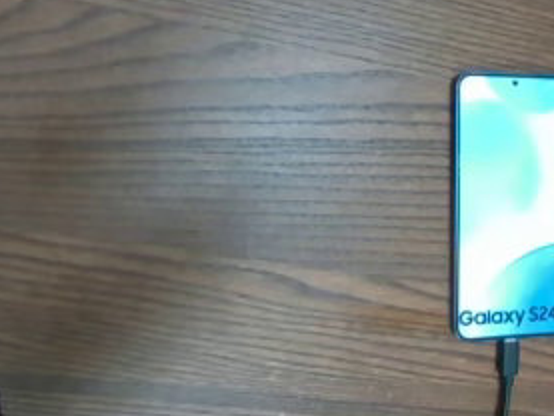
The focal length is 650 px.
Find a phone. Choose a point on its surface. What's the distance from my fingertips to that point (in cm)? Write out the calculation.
Where the fingertips would meet: at (308, 401), depth ≈ 9.5 cm
Phone: at (511, 109), depth ≈ 38.7 cm
Ahead = object depth − fingertip depth = 38.7 − 9.5 = 29.2 cm
Right of the fingertips ≈ 11.7 cm
Down from the fingertips ≈ -7.1 cm
Total distance = √(ahead² + right² + down²) = √(29.2² + 11.7² + (-7.1)²) = 32.2 cm
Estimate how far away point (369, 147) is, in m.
0.375
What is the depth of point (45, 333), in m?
0.336
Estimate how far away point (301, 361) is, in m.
0.368
